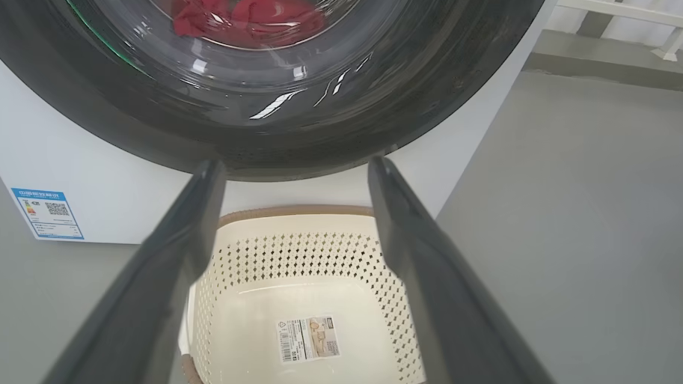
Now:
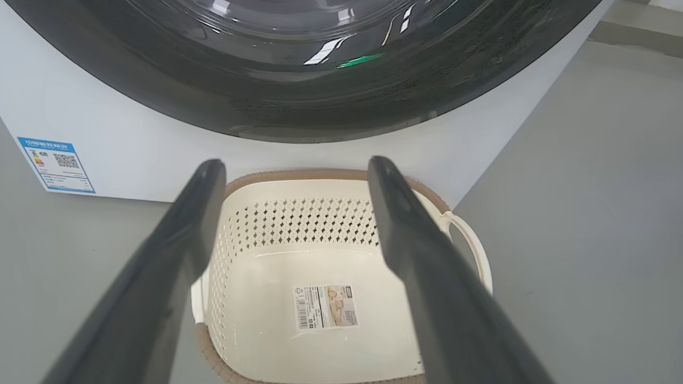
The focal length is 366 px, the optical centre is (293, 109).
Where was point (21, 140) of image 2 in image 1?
[14, 191]
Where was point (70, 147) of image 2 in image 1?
[61, 196]
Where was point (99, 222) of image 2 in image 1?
[86, 268]
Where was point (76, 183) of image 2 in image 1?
[66, 230]
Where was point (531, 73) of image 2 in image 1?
[473, 109]
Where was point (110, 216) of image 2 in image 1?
[97, 262]
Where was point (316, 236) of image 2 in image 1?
[297, 270]
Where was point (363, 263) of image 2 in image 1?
[343, 294]
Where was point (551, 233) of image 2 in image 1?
[521, 255]
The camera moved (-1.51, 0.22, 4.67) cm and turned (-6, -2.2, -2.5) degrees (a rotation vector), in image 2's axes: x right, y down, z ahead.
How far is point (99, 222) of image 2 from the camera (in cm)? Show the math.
Match in image 1: (86, 268)
Lens distortion: small
With the camera's turn undone = (86, 268) rotated by (6, 2.2, 2.5) degrees = (106, 213)
Shift in y = 213 - 222 = -9 px, too small to triangulate
Depth by eye ≈ 52.4 cm
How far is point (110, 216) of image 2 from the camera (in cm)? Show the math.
Match in image 1: (97, 262)
Lens distortion: small
With the camera's turn undone = (97, 262) rotated by (6, 2.2, 2.5) degrees = (116, 208)
Shift in y = 208 - 216 = -8 px, too small to triangulate
Depth by eye ≈ 53.3 cm
